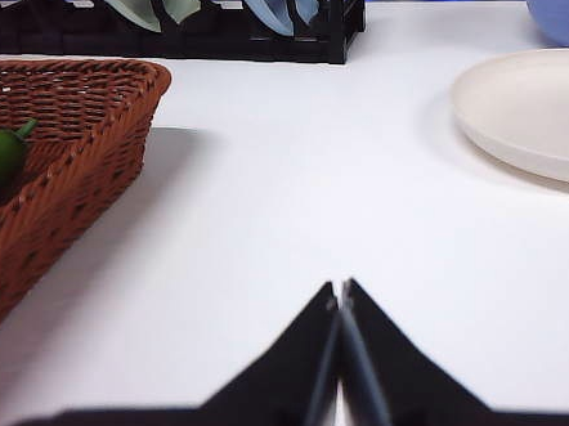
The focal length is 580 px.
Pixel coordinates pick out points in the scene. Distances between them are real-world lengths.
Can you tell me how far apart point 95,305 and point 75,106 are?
0.18 m

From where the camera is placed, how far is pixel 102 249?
1.153 ft

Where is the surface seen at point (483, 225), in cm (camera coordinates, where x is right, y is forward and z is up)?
(11.6, 32.9, -0.8)

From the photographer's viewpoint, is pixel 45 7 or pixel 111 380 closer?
pixel 111 380

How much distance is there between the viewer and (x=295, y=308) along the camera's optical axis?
0.29 meters

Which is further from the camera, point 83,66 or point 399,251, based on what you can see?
point 83,66

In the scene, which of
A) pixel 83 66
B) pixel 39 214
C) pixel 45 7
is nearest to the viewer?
pixel 39 214

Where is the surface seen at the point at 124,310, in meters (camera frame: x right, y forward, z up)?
(-0.080, 0.306, -0.049)

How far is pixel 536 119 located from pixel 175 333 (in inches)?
11.99

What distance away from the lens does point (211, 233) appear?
0.35 metres

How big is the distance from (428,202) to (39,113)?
11.18 inches

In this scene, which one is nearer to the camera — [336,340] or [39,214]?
[336,340]

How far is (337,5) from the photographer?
54.1 centimetres

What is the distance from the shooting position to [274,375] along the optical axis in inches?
3.52

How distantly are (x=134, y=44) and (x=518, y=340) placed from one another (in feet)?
1.66

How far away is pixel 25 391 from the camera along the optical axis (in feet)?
0.89

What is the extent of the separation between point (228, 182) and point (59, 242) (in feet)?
0.37

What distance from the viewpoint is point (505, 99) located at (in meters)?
0.45

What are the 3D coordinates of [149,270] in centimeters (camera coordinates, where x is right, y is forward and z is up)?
(-7.3, 33.0, -3.2)

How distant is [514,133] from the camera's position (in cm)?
40.8

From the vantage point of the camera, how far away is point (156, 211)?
379mm

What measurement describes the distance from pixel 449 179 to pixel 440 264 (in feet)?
0.29

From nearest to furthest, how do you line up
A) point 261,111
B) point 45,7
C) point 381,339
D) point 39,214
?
1. point 381,339
2. point 39,214
3. point 261,111
4. point 45,7
